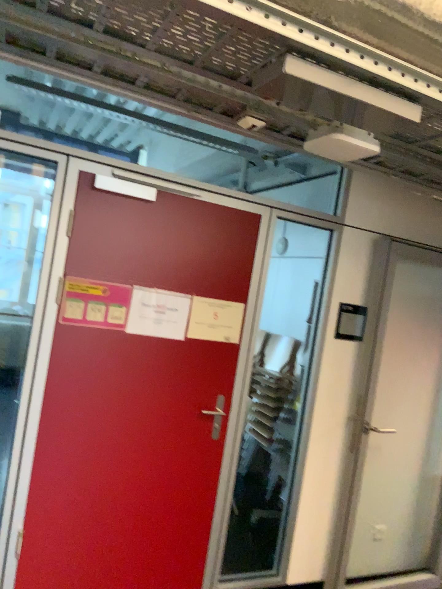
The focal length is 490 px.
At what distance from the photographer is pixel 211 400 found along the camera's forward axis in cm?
251

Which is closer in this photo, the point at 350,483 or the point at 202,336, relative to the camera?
the point at 202,336

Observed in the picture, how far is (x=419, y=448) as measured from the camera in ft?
10.2

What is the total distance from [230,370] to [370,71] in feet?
5.33

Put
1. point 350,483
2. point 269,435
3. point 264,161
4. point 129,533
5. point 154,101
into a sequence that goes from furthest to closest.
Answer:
point 269,435
point 264,161
point 350,483
point 129,533
point 154,101

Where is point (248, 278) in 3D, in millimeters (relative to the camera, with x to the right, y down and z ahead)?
(147, -50, 2551)

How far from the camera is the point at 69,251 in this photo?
2184 mm

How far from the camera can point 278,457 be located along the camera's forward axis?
4.19m

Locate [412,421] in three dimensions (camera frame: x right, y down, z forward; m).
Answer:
(1.20, 0.83, 3.06)

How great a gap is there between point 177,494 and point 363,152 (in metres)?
1.82

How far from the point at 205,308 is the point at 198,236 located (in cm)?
36

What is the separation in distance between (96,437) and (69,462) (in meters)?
0.16

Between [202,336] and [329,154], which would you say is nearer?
[329,154]

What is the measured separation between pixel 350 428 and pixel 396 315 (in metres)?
0.74

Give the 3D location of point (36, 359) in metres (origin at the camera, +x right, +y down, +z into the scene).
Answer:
(-0.80, 0.31, 2.15)

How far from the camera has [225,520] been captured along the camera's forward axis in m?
2.56

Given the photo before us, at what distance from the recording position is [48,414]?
2182 mm

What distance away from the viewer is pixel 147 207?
2311 millimetres

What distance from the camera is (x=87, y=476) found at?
2.27 m

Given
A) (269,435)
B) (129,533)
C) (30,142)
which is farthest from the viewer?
(269,435)

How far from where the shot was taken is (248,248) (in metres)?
2.55

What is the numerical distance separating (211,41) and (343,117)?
454mm
